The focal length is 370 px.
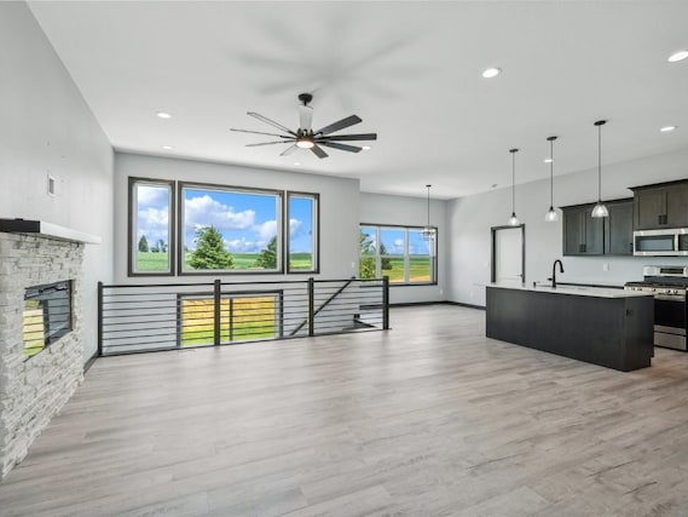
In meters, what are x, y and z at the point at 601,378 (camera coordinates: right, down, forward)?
(2.90, 1.35, 4.20)

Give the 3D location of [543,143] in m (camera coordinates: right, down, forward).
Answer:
(3.09, -1.78, 5.77)

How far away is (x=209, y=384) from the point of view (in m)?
3.98

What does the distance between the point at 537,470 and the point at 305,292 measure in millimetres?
5935

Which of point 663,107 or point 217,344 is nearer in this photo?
point 663,107

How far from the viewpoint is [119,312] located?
6502 mm

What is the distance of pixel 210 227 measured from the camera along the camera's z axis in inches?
288

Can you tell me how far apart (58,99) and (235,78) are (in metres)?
1.59

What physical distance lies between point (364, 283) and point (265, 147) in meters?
5.00

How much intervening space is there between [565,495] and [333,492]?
1325 mm

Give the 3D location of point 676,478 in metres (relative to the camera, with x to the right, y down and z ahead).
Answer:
(2.04, 1.35, 2.30)

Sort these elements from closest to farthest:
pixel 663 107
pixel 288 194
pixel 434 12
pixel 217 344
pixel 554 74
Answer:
pixel 434 12
pixel 554 74
pixel 663 107
pixel 217 344
pixel 288 194

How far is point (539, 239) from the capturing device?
8.45 meters

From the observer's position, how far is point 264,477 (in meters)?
2.30

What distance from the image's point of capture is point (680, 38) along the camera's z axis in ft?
9.88

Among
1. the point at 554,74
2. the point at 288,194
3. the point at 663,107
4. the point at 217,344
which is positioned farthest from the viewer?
the point at 288,194

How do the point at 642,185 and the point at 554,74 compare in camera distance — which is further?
the point at 642,185

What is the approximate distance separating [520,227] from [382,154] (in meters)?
4.47

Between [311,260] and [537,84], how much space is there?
5354mm

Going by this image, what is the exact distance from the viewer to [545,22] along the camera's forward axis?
2835 mm

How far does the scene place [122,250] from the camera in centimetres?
642

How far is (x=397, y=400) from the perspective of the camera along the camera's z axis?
11.6 feet

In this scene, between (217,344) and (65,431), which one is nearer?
(65,431)
